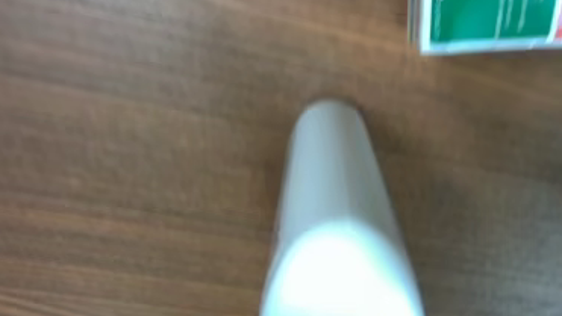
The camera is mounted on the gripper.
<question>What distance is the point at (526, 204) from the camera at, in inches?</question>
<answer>6.8 in.</answer>
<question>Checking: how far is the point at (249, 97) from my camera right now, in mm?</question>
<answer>168 mm.</answer>
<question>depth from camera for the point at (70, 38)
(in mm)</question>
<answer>168 mm.</answer>
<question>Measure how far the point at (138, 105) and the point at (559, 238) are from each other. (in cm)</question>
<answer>16.1 cm.</answer>
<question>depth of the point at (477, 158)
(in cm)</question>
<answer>16.8 cm.</answer>
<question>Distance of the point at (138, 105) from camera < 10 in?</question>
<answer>Yes.</answer>
